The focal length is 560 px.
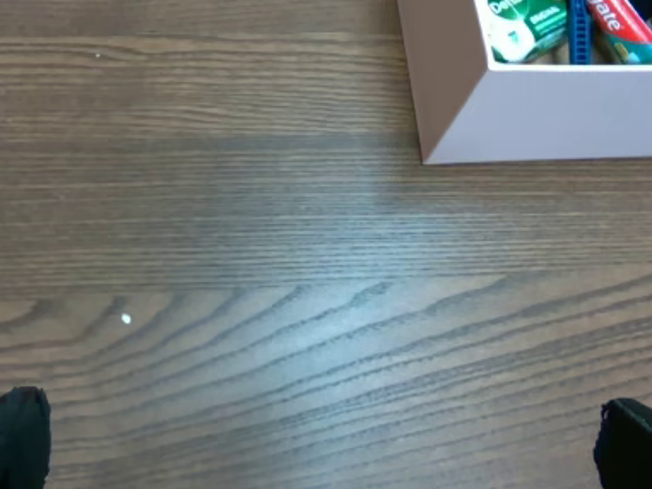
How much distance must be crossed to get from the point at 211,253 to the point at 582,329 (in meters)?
0.211

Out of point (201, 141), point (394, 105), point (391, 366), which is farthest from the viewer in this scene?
point (394, 105)

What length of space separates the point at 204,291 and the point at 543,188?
20.9cm

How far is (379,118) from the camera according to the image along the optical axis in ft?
1.104

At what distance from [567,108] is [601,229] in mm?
96

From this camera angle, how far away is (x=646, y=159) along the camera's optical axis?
350 millimetres

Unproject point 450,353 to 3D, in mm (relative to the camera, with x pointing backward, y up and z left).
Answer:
(-301, -58, -67)

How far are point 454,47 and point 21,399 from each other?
0.245 metres

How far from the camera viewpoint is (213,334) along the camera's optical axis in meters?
0.290

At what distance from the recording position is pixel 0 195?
0.974 feet

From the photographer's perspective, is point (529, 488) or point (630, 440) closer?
point (630, 440)

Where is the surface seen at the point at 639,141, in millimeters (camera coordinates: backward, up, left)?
(-320, 61, -183)

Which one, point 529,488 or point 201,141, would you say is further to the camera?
point 201,141

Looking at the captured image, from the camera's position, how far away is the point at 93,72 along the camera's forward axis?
324mm

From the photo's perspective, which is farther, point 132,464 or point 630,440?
point 132,464

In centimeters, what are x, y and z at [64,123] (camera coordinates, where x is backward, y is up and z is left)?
(-31.3, 6.9, 14.9)

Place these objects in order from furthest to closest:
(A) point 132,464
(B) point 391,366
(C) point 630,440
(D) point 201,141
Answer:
(D) point 201,141
(B) point 391,366
(A) point 132,464
(C) point 630,440

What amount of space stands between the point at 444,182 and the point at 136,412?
0.687 ft

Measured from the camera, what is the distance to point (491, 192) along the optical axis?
1.086 ft

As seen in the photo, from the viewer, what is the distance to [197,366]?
0.284 m

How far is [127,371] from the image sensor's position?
0.918ft

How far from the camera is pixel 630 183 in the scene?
0.343m

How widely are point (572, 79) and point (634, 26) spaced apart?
13.3 cm
